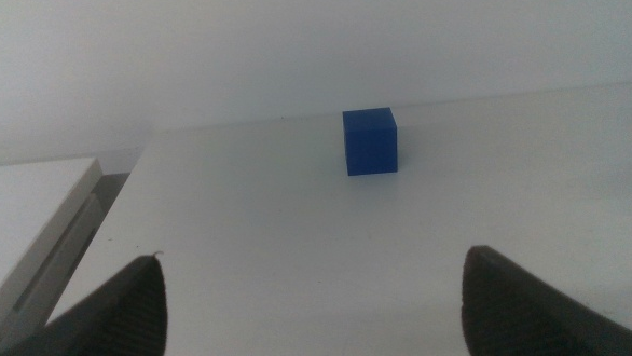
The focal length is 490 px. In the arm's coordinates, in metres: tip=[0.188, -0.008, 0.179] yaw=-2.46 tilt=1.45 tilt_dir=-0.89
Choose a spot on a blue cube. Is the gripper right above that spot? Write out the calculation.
Blue cube: at (370, 123)
Where the gripper would land: below the image
Offset right in the image ≈ 0.061 m
Offset up in the image ≈ 0.358 m
Image right, in the arm's axes = (cos(yaw), sin(yaw)) = (cos(-2.46), sin(-2.46)) = (-0.777, -0.630)
Image up, in the arm's axes = (-sin(yaw), cos(yaw)) = (0.630, -0.777)
Move = offset right * image right + offset up * image up = 0.061 * (-0.777, -0.630) + 0.358 * (0.630, -0.777) = (0.178, -0.317) m
Goal = tip + move = (0.188, -0.008) + (0.178, -0.317) = (0.366, -0.325) m
Length of the move = sqrt(0.178^2 + (-0.317)^2) = 0.364 m
Lined up (within 0.02 m)? 0.364 >= 0.02, so no
